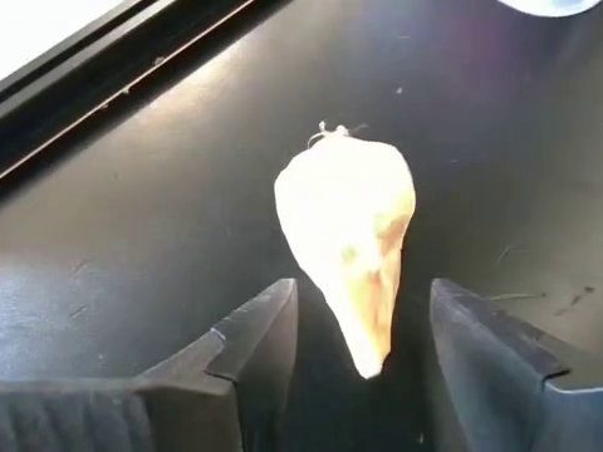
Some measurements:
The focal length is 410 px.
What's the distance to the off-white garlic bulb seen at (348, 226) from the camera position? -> 3.9 inches.
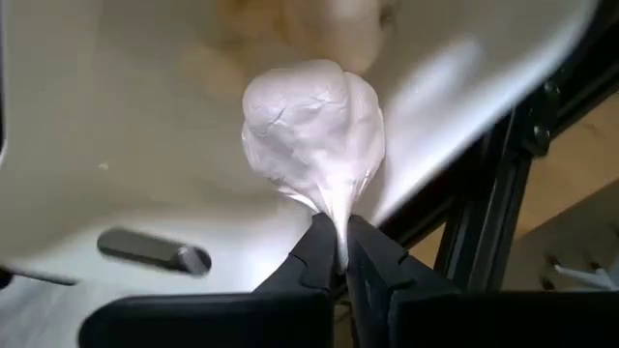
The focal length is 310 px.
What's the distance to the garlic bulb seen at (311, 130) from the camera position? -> 4.0 inches.
